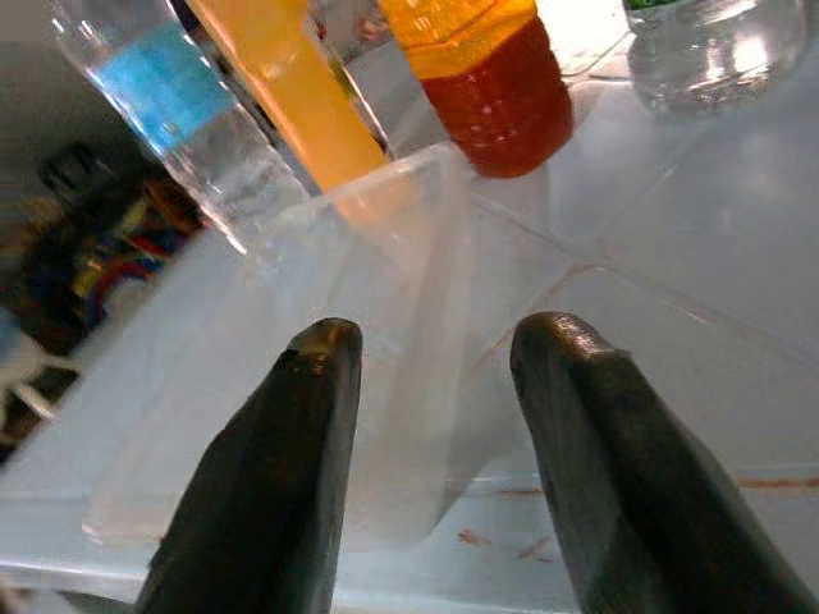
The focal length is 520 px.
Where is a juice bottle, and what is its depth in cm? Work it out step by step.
Position in the image: (479, 54)
Opposite edges: (429, 97), (548, 41)
Size in pixels = √((548 - 429)² + (97 - 41)²) = 132 px
Real size ≈ 5.9 cm
Depth = focal length × real size / size in pixels = 520 × 5.9 / 132 = 23.2 cm
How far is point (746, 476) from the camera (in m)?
0.105
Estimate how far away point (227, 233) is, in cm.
35.4
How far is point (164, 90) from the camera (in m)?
0.293
